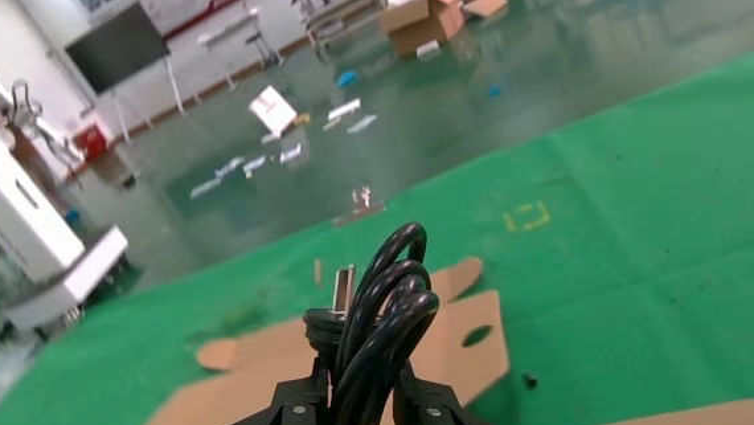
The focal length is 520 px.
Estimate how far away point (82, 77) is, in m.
7.555
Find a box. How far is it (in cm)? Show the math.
Position in the image: (431, 16)
Edge pixels: (390, 38), (461, 2)
Span in the image = √((461 − 390)² + (38 − 2)²) = 80 px
Real span ≈ 63.1 cm
Depth = focal length × real span ÷ span in the image = 520 × 63.1 ÷ 80 = 410.1 cm
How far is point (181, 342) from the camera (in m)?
0.617
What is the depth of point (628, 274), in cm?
38.0
